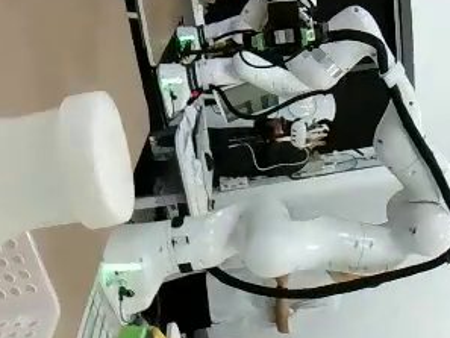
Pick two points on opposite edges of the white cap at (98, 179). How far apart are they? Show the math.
Real span ≈ 4.9 cm
Edges: (84, 94), (106, 226)
Span in the image = √((106 - 84)² + (226 - 94)²) = 134 px
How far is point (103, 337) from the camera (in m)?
0.981
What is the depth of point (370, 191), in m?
5.092
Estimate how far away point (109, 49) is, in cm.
86.3
